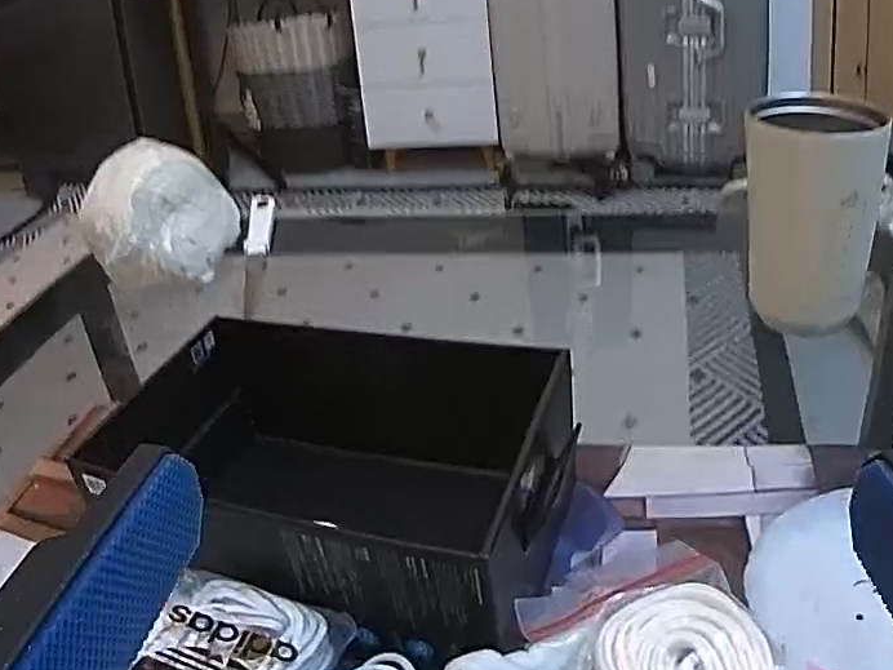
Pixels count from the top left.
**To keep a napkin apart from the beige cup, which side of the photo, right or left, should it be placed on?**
Left

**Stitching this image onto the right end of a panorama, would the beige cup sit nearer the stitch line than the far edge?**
No

